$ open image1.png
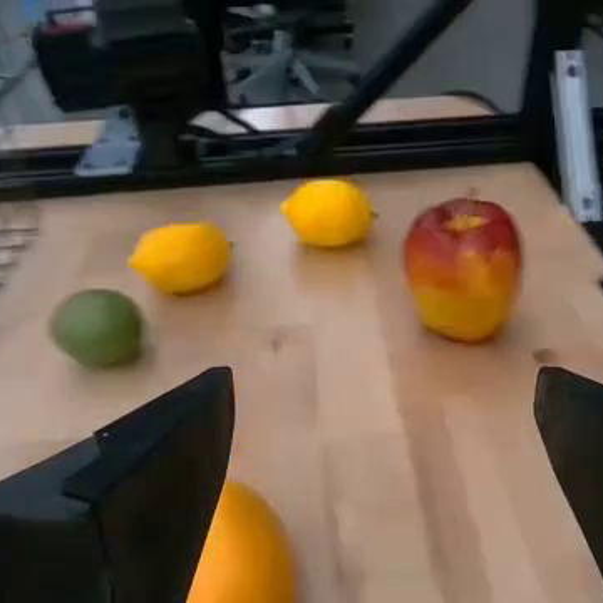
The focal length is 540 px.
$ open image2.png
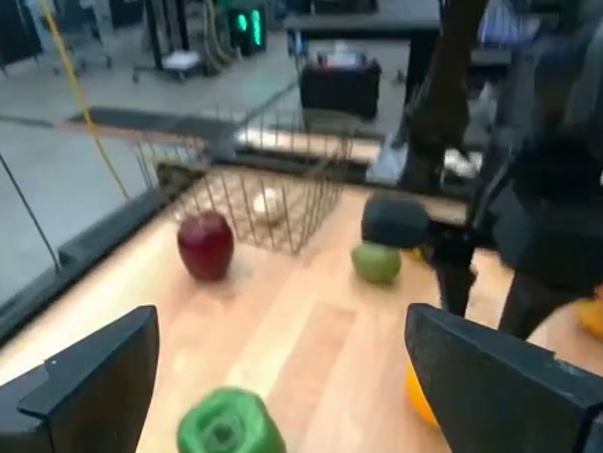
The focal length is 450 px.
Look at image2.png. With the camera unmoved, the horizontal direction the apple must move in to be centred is right.
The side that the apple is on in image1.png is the right.
